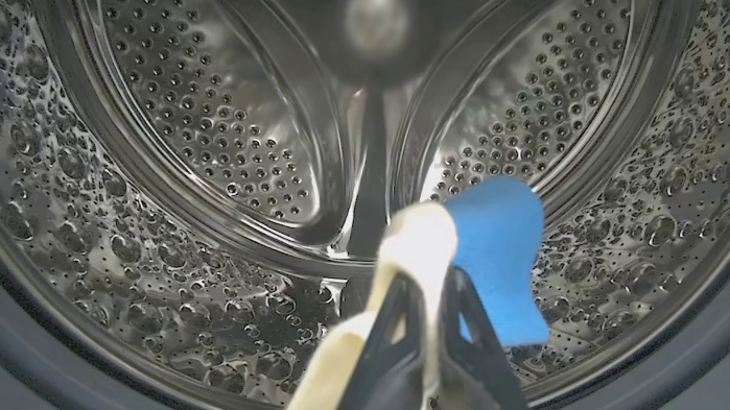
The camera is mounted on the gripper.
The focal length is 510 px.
Depth to pixel x=483, y=357, please. Use cm. Round it. -> 8
Depth to pixel x=676, y=387, please. Use cm. Round it. -> 19
Depth to pixel x=467, y=368, please. Use cm. Round it. -> 8
Depth to pixel x=7, y=394, please. Use cm. Round it. -> 17
Depth to pixel x=691, y=343, please. Use cm. Round it. -> 19
Depth to pixel x=510, y=283, please. Use cm. Round it. -> 12
